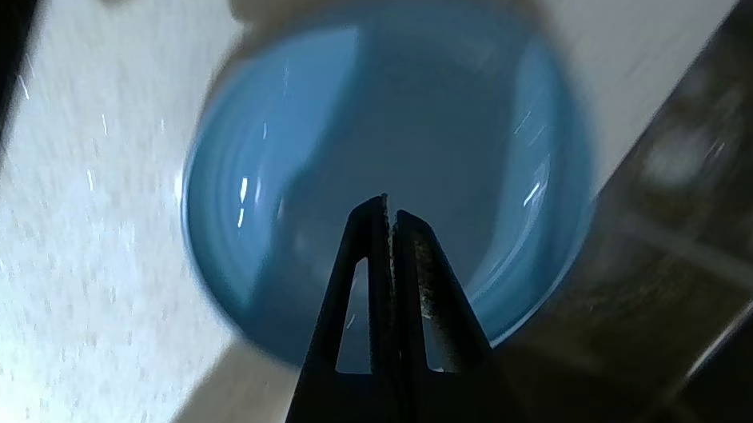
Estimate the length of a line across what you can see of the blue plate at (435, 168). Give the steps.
True span ≈ 19.5 cm
Edges: (184, 193), (590, 153)
Span in pixels = √((590 − 184)² + (193 − 153)²) = 408 px
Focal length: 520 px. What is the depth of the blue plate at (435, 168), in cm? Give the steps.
Depth = focal length × true span ÷ span in pixels = 520 × 19.5 ÷ 408 = 24.9 cm
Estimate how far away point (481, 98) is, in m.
0.246
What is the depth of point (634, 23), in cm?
24.7
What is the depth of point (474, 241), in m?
0.284
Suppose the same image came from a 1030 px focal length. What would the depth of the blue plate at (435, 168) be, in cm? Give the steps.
Depth = focal length × true span ÷ span in pixels = 1030 × 19.5 ÷ 408 = 49.2 cm
